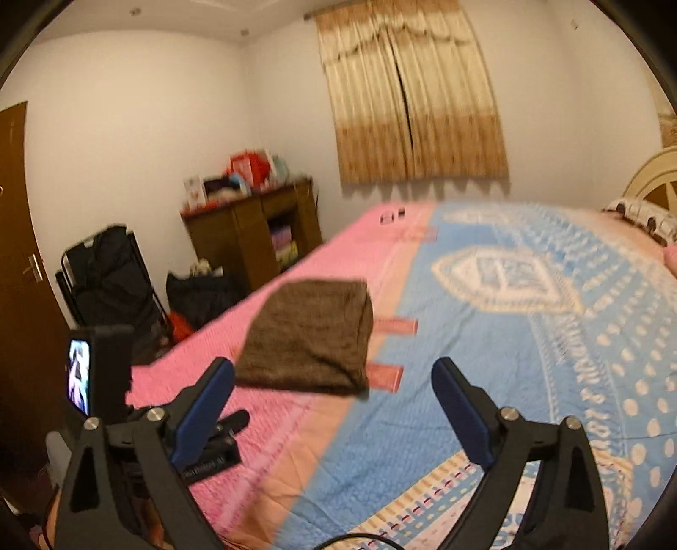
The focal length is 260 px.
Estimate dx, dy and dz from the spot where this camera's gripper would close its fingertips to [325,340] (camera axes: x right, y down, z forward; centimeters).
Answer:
(-0.8, 3.6, 23.6)

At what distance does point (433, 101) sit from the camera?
1.547 m

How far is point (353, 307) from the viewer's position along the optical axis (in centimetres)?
41.7

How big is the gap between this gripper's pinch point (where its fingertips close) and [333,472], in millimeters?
164

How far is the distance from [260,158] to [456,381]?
2.401 m

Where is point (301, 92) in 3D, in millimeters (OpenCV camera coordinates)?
(-275, -1862, 1934)

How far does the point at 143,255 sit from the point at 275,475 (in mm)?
1757

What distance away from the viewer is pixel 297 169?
7.706 feet

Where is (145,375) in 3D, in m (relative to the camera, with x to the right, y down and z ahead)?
(-0.319, 0.148, 0.349)

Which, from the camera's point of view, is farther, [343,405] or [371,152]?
[371,152]

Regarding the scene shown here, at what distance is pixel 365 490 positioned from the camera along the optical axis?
7.27 inches

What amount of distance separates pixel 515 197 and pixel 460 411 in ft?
7.575

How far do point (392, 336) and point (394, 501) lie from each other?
24.7 centimetres

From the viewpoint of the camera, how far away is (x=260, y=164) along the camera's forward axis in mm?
2058

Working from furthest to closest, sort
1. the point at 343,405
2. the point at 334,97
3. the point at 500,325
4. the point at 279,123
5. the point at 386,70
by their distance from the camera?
1. the point at 279,123
2. the point at 334,97
3. the point at 386,70
4. the point at 500,325
5. the point at 343,405

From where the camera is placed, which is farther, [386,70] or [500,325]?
[386,70]

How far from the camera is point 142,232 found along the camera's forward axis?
139.6 cm

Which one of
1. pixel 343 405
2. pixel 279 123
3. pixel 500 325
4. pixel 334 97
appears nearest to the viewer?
pixel 343 405

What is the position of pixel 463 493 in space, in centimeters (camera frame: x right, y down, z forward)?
(11.8, 17.9, 15.3)

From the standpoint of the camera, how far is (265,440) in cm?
25.0

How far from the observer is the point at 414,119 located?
168.1 cm

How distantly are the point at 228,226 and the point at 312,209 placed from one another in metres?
0.970

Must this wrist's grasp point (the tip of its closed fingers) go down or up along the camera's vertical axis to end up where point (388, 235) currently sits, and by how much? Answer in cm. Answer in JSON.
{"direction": "up", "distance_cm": 21.4}

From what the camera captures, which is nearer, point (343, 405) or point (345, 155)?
point (343, 405)

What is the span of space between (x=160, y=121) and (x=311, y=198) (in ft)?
5.010

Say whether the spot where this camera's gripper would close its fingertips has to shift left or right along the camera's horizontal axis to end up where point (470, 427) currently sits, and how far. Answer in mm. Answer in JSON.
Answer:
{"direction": "right", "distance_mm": 49}

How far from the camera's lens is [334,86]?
177.2cm
